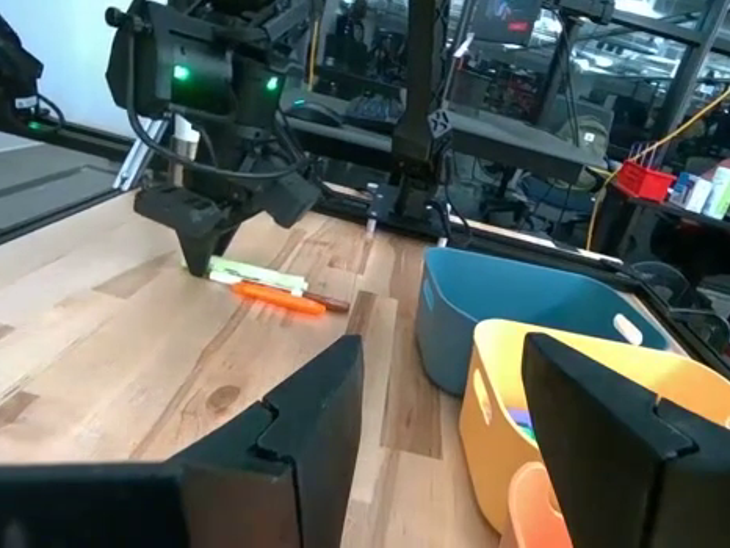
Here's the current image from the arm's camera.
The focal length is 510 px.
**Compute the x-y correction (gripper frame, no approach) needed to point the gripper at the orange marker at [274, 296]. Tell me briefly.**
It's 12.2cm left and 13.6cm down.

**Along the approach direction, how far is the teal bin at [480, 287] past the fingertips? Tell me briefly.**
The teal bin at [480, 287]: 37.4cm.

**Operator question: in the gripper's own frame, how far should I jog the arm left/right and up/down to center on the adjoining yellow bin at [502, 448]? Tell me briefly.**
It's 4.8cm right and 13.5cm down in the gripper's frame.

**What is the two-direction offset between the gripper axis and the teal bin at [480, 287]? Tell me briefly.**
Move the gripper 7.4cm right and 14.1cm down.

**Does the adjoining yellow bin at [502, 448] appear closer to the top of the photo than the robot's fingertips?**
No.

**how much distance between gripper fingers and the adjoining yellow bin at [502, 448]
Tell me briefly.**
About 19.3cm from the adjoining yellow bin at [502, 448].

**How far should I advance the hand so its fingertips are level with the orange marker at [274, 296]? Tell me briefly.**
Looks like 33.8cm.

